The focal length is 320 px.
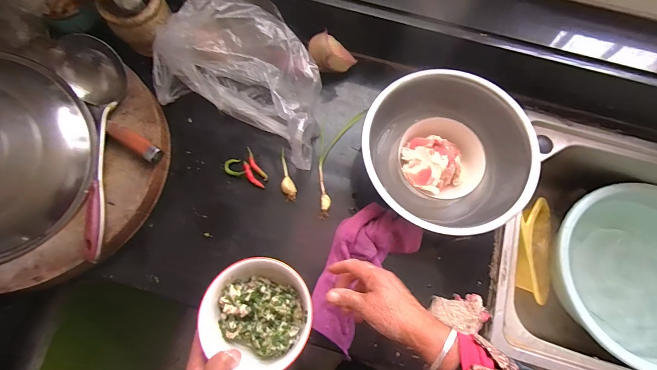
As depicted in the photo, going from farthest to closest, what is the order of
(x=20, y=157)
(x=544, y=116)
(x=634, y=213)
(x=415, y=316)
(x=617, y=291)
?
(x=634, y=213)
(x=617, y=291)
(x=544, y=116)
(x=20, y=157)
(x=415, y=316)

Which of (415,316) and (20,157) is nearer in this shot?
(415,316)

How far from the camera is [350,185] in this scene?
1.906 feet

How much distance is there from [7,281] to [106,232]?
0.147 meters

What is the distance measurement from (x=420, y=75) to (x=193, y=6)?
0.387m

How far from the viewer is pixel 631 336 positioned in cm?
64.7

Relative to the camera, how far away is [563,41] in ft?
2.735

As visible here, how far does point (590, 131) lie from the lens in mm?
604

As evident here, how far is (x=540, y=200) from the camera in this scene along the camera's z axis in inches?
26.81

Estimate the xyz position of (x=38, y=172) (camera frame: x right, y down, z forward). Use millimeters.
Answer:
(-441, -19, 481)

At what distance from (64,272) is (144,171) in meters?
0.184

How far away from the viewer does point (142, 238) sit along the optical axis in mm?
544

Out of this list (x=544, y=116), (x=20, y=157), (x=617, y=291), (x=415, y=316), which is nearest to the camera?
(x=415, y=316)

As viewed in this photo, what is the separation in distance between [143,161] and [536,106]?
72.6cm

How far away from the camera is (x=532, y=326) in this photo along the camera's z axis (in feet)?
2.247

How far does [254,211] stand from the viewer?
0.543 metres

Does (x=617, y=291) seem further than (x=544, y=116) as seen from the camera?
Yes

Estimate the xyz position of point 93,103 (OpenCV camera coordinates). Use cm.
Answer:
(-38.8, -13.4, 52.3)

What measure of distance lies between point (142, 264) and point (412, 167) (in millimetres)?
479

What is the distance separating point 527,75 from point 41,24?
3.201 ft

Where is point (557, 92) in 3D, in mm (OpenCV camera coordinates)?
(473, -191, 653)

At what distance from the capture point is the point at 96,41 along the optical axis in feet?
1.613

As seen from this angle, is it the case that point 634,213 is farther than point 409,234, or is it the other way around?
point 634,213
